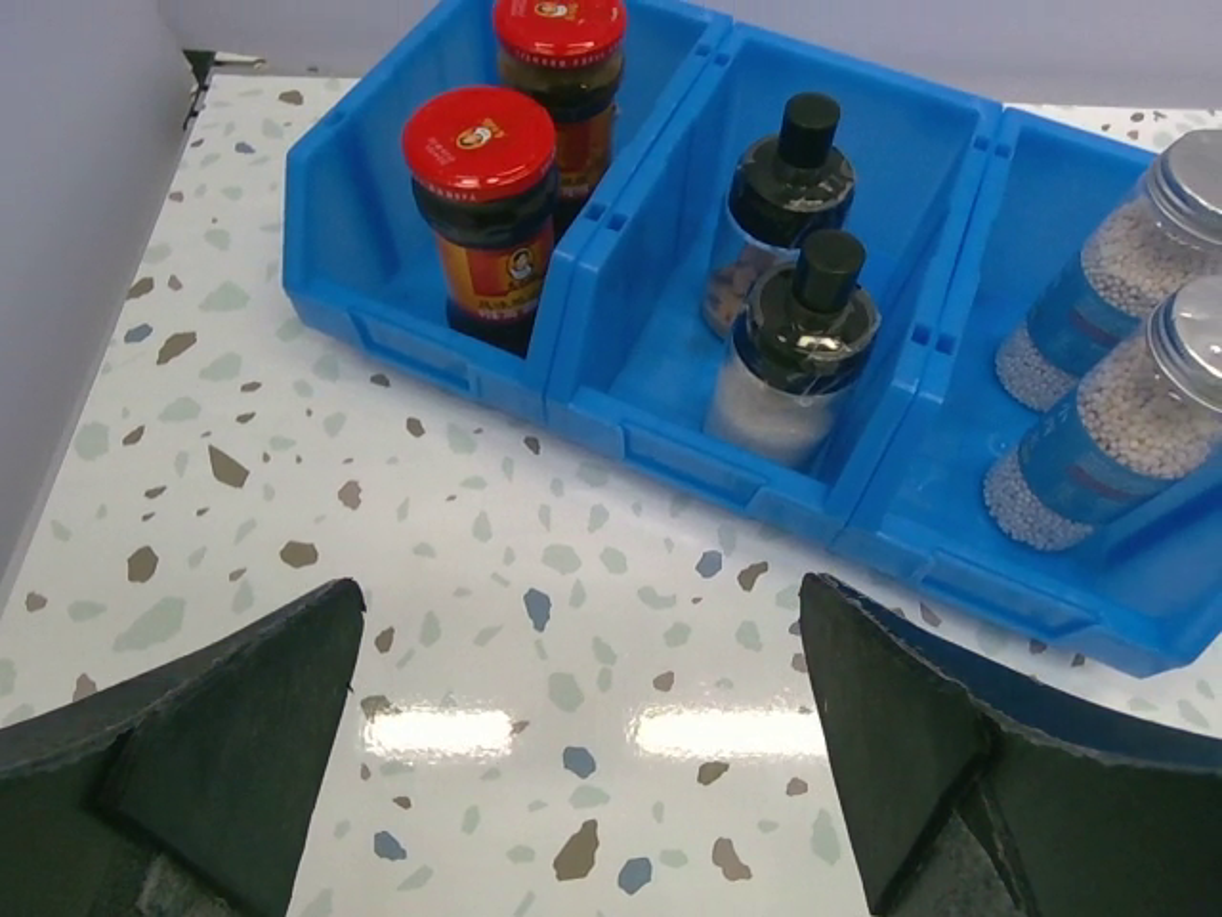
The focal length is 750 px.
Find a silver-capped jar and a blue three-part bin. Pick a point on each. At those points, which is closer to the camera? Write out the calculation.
Silver-capped jar: pixel (1138, 425), depth ≈ 29.9 cm
Blue three-part bin: pixel (978, 195), depth ≈ 35.4 cm
Compare the depths: 29.9 < 35.4
Closer: silver-capped jar
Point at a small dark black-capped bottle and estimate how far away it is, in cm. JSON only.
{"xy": [795, 182], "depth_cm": 34.6}
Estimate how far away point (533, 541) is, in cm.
37.9
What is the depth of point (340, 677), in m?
0.14
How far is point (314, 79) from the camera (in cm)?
53.8
